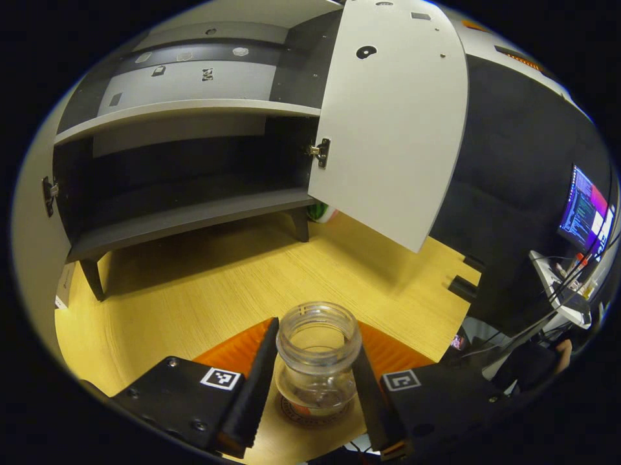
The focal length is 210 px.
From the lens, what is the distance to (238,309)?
0.904 feet

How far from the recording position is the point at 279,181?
432mm

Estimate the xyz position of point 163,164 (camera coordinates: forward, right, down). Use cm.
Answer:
(36.9, -34.2, -18.2)

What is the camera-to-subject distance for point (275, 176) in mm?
460

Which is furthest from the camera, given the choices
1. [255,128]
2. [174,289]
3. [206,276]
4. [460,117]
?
[255,128]

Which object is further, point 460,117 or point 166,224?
point 166,224

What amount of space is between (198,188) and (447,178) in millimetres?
413

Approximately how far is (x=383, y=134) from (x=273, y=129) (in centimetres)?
31.4

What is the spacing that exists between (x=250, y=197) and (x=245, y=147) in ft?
0.770

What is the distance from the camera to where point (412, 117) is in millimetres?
193

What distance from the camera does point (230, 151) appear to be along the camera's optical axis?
0.456m

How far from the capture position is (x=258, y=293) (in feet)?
1.017

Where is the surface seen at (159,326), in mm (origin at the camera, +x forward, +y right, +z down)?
(212, -223, 154)

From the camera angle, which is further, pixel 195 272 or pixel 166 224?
pixel 195 272

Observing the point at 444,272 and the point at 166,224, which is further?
the point at 444,272

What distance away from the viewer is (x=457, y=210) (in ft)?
2.808

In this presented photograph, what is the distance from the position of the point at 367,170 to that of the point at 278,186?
0.642 feet

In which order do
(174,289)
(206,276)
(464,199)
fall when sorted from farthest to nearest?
(464,199), (206,276), (174,289)

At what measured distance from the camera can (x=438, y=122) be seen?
0.170 meters

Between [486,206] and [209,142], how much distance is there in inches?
44.25

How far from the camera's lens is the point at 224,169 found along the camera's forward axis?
18.55 inches

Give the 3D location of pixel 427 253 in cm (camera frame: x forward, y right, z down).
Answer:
(47.2, 30.4, 6.1)

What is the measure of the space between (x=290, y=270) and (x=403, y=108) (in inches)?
13.51
